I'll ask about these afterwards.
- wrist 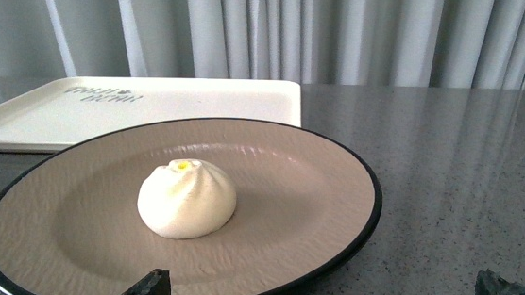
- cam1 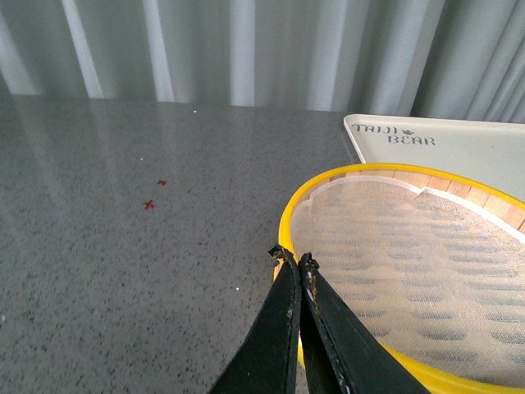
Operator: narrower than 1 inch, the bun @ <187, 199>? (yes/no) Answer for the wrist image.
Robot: no
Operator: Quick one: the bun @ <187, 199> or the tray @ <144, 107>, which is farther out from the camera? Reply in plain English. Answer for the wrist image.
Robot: Of the tray @ <144, 107> and the bun @ <187, 199>, the one farther from the camera is the tray.
